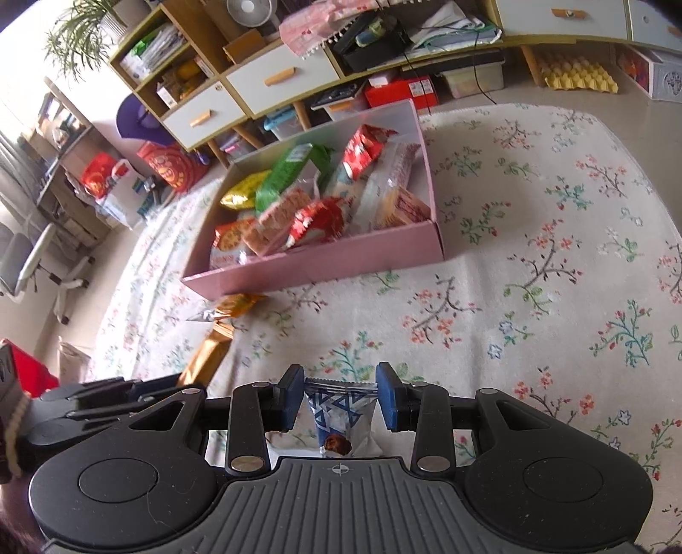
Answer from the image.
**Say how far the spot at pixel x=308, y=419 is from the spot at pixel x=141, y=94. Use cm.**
141.6 cm

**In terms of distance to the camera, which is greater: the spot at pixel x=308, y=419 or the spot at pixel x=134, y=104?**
the spot at pixel x=134, y=104

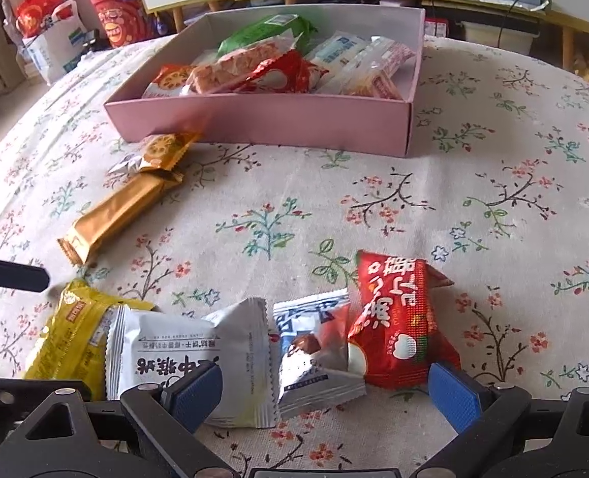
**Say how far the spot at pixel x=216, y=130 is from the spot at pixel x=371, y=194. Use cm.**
13.2 cm

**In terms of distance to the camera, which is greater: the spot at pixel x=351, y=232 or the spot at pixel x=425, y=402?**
the spot at pixel x=351, y=232

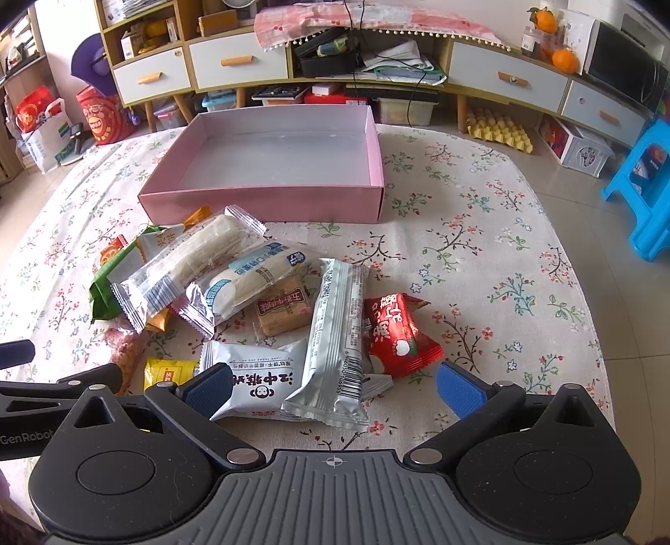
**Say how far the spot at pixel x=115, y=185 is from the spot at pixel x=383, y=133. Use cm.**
41.0 cm

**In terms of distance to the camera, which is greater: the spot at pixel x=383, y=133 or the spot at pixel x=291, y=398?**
the spot at pixel x=383, y=133

